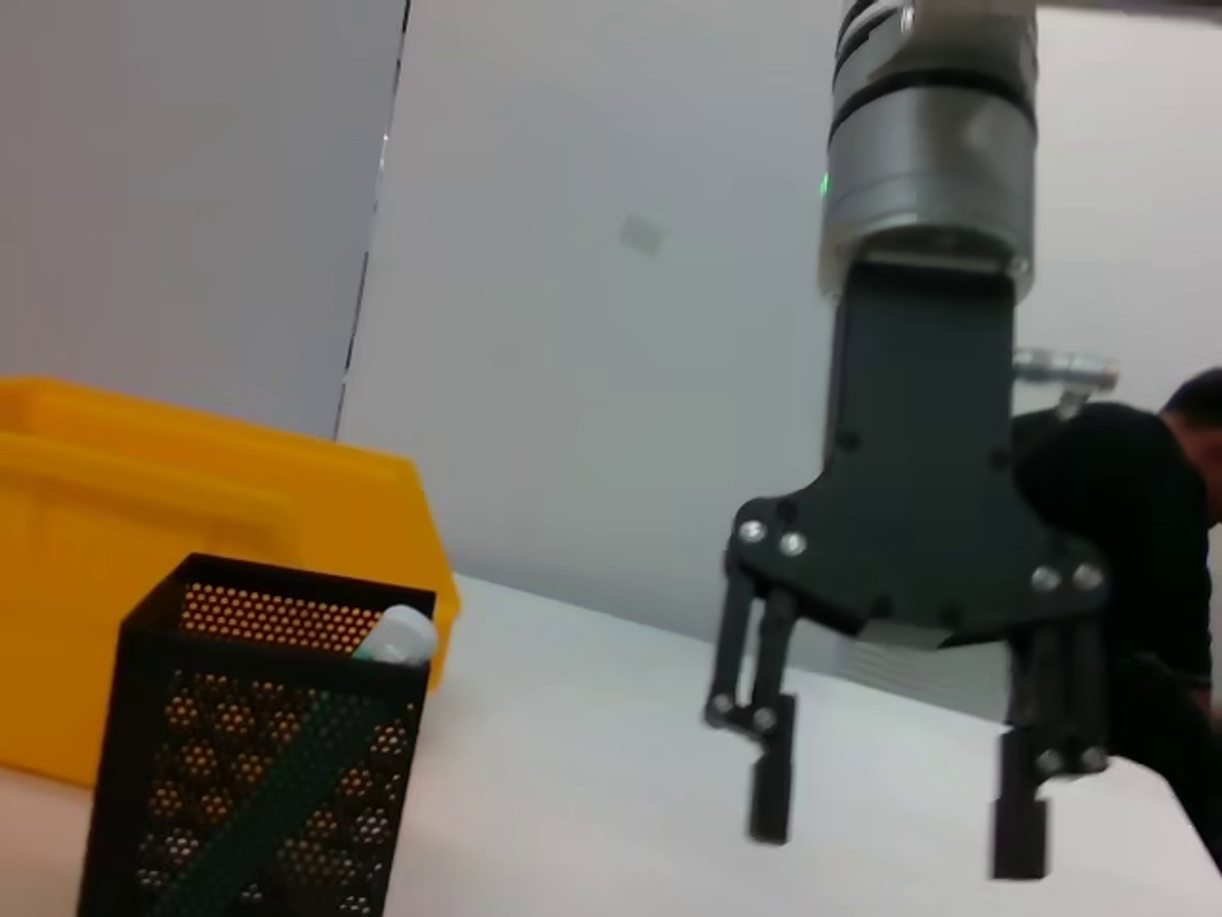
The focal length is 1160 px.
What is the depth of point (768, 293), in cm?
83.3
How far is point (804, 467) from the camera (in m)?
0.841
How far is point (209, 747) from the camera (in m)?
0.268
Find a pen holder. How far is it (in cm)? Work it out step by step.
Location: (251, 755)
Edges: (103, 729), (409, 776)
Apparent span = √((409 - 103)² + (776 - 729)²) = 310 px
Actual span ≈ 6.9 cm
Depth = focal length · actual span / apparent span = 1160 · 6.9 / 310 = 25.8 cm
